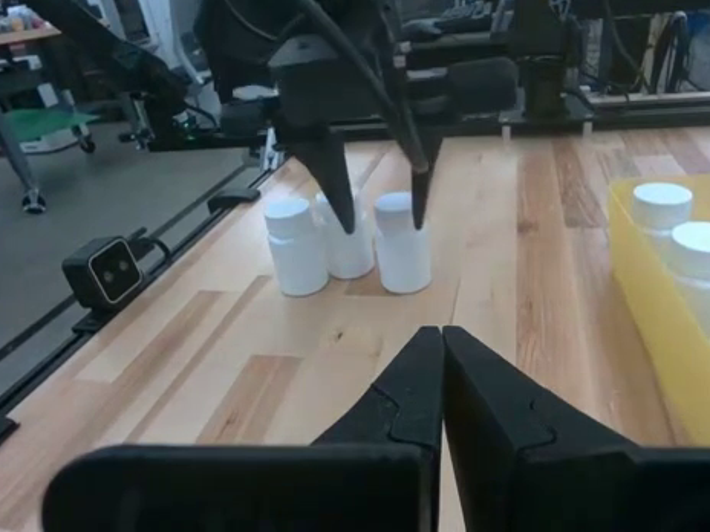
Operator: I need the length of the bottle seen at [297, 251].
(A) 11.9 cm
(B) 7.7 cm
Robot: B
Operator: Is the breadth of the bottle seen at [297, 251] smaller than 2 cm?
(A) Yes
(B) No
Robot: B
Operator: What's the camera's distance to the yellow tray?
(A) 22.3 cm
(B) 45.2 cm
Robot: A
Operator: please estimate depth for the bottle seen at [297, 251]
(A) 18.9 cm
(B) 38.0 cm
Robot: B
